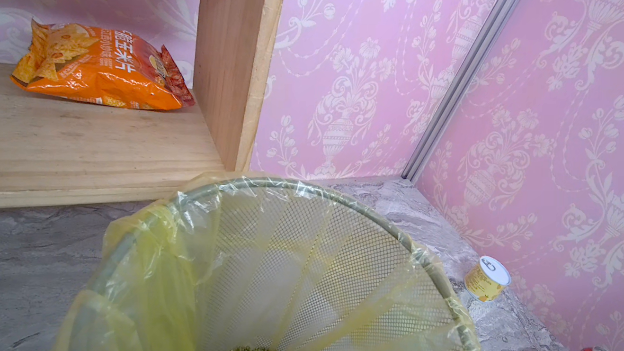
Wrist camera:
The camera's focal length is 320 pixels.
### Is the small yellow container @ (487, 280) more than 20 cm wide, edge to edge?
no

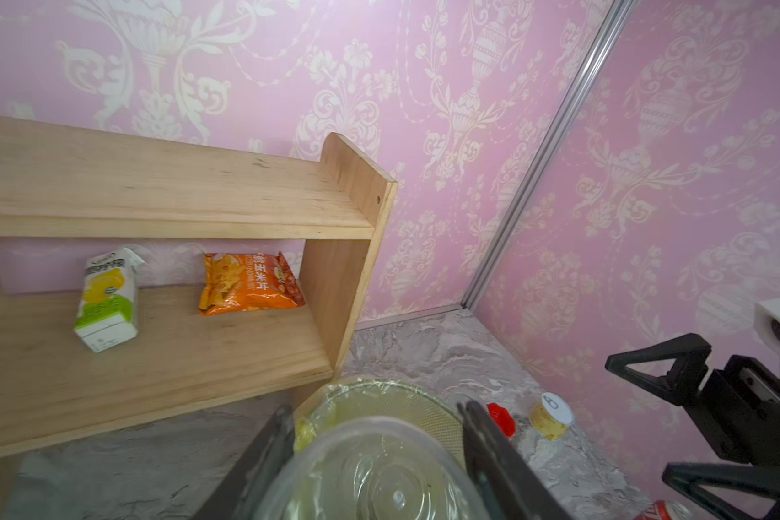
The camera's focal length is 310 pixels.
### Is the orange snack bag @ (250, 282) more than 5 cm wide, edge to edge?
yes

